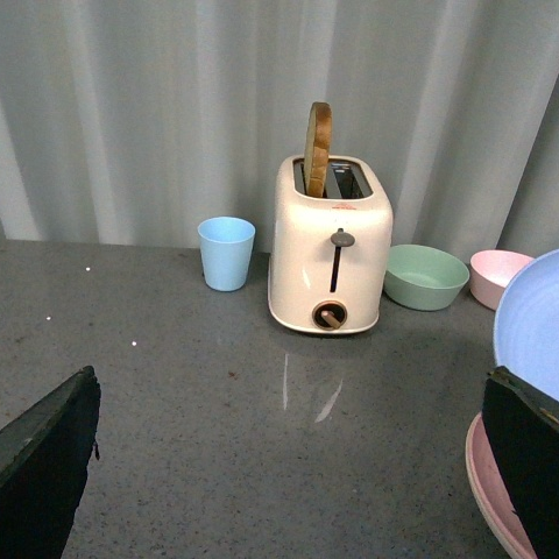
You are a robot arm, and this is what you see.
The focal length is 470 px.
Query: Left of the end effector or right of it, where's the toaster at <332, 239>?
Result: To grasp the toaster at <332, 239>, the jaws have to slide right.
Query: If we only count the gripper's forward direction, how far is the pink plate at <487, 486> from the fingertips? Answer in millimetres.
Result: The fingertips would draw even with the pink plate at <487, 486> after a forward move of 169 mm.
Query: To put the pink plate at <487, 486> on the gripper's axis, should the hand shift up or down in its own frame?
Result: In the gripper's own frame, pointing straight at the pink plate at <487, 486> requires the gripper to move down.
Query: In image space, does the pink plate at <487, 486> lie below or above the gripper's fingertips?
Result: In the picture, the pink plate at <487, 486> is below the gripper's fingertips.
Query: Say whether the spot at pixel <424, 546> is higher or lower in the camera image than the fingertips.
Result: The spot at pixel <424, 546> is lower in the camera image.
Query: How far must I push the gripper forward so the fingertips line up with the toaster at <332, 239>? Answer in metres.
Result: Moving straight along its axis, the tool tip reaches the level of the toaster at <332, 239> after 0.358 m.
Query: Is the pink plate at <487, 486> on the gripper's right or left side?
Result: The pink plate at <487, 486> lies to the gripper's right.
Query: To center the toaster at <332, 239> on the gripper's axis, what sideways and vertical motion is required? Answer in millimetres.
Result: The sideways and vertical offset from the gripper's axis to the toaster at <332, 239> is 78 mm right and 127 mm down.
